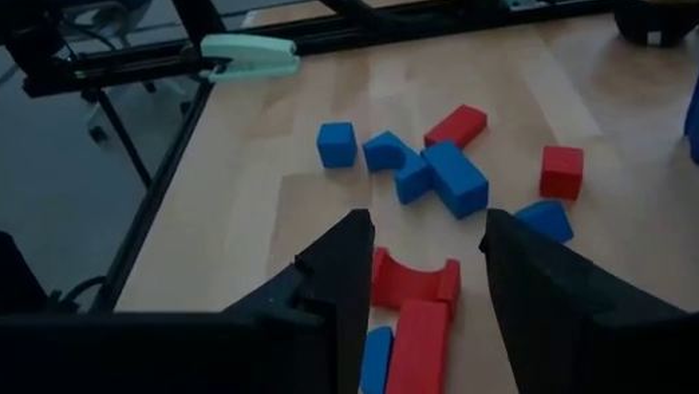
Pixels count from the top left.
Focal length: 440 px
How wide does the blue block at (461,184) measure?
~4 cm
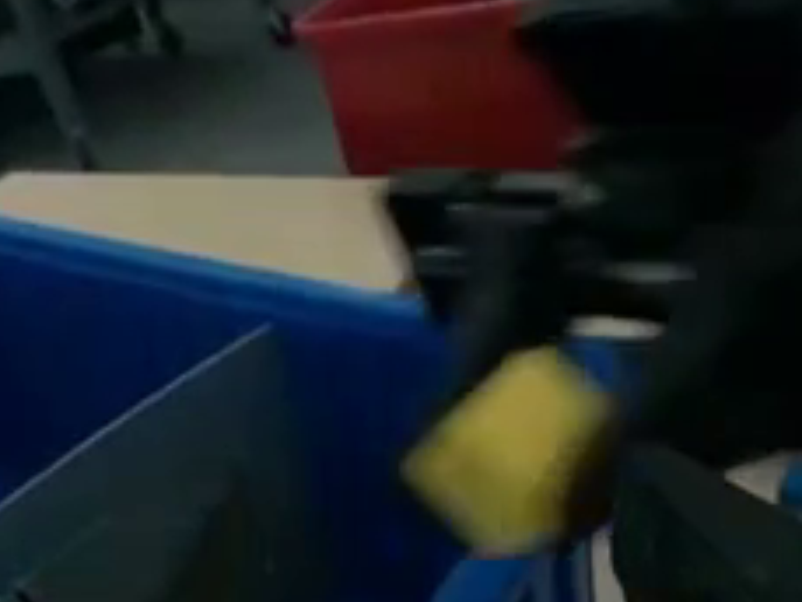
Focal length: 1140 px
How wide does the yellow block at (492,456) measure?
~3 cm
